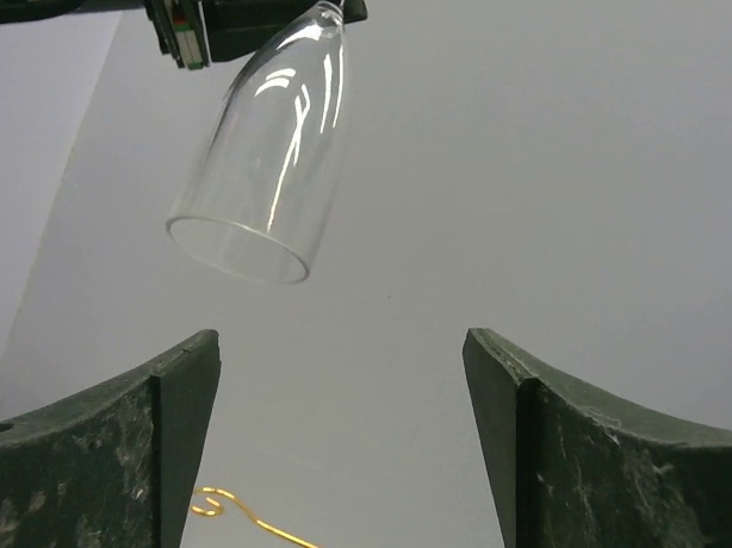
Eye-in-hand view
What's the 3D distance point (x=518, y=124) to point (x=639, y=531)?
Approx. 65.4 centimeters.
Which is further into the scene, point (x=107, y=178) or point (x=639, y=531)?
Point (x=107, y=178).
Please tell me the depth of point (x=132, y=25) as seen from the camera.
Approx. 77.2 centimeters.
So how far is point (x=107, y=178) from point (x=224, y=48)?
Approx. 63.1 centimeters.
